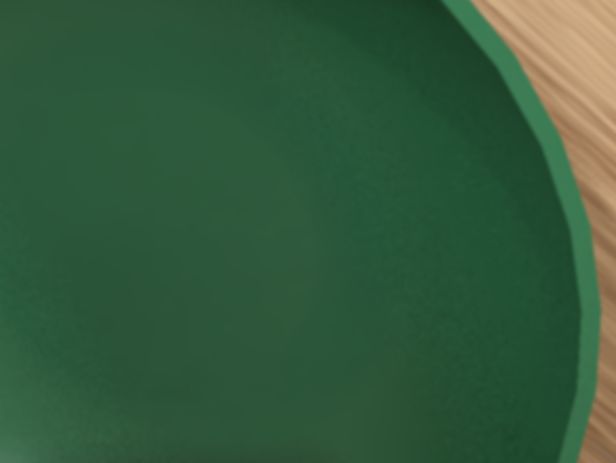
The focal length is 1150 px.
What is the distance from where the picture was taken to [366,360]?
22.1 cm

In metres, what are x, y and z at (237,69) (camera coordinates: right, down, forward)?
(-0.012, -0.028, 0.206)

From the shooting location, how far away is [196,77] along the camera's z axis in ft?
0.680

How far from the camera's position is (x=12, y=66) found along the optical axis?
0.688 feet

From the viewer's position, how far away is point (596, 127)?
0.207 metres

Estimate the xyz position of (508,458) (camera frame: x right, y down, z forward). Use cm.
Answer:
(3.5, 3.9, 19.7)

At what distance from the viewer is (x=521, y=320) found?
0.194 m

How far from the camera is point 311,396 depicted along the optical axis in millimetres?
227

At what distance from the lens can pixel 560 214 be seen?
17.1 cm

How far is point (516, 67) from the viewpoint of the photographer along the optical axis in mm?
161
